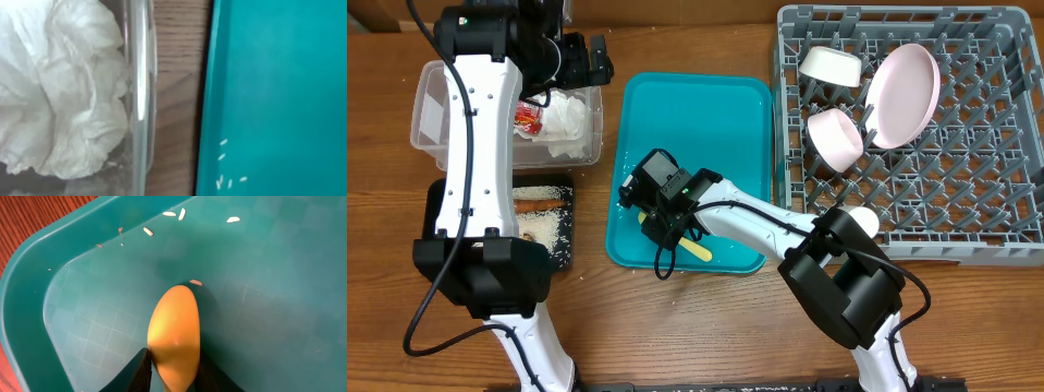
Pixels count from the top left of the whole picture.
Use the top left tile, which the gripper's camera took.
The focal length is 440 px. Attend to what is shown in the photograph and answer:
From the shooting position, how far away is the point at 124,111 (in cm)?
30.8

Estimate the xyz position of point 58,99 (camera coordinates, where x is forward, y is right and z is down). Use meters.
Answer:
(0.298, -0.070, 0.000)

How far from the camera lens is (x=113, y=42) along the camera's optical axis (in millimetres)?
307

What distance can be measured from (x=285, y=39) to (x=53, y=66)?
168 millimetres

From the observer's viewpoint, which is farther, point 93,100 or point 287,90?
point 287,90

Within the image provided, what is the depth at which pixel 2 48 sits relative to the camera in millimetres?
296

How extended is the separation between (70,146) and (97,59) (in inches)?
2.26

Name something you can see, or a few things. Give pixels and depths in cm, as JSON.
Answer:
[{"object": "white napkin", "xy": [50, 78], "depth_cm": 29.8}]

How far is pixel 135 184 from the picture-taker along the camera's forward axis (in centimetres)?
32.6

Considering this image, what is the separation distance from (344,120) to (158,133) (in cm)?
14.9

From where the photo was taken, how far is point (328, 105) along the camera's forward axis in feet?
1.12

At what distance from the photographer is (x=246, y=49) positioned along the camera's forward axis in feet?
1.10

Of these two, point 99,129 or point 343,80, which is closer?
point 99,129

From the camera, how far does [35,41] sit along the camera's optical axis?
0.30 meters

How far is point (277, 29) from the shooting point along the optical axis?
0.34m

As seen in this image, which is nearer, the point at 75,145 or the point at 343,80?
the point at 75,145

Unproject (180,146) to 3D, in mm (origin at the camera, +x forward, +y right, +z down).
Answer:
(338, 7, 36)

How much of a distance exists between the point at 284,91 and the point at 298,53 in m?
0.03
